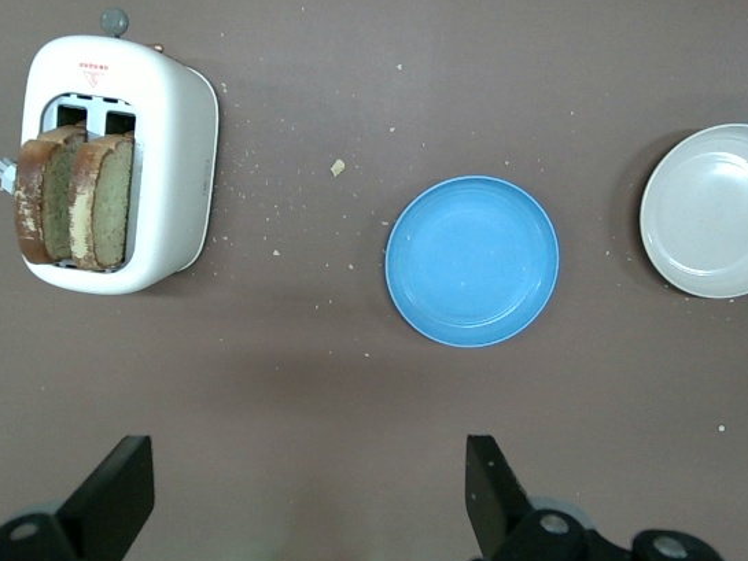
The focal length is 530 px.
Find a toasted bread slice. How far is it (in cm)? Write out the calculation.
Position in the image: (45, 161)
Endpoints: (37, 263), (54, 129)
Apparent size = sqrt((54 - 37)**2 + (263 - 129)**2) = 135 px
Real size ~ 10.6 cm
Depth = focal length * real size / apparent size = 530 * 10.6 / 135 = 41.6 cm
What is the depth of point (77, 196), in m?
0.385
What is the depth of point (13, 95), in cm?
60.0
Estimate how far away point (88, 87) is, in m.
0.443
